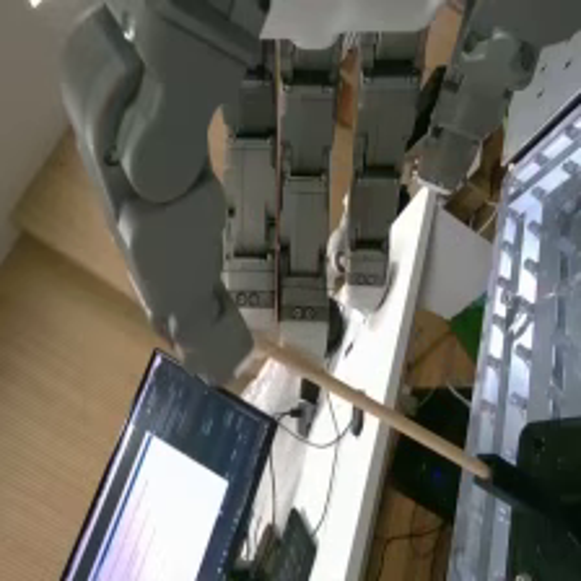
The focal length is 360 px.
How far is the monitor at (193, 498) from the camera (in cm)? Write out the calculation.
Actual size ≈ 32.2 cm
Edges: (109, 464), (246, 520)
Size in the image = √((246 - 109)² + (520 - 464)²) = 148 px
Distance from the camera = focal length · actual size / size in the image = 360 · 32.2 / 148 = 78.3 cm
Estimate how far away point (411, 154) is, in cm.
247.6
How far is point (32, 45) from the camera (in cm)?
206.2
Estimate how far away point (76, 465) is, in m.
2.220
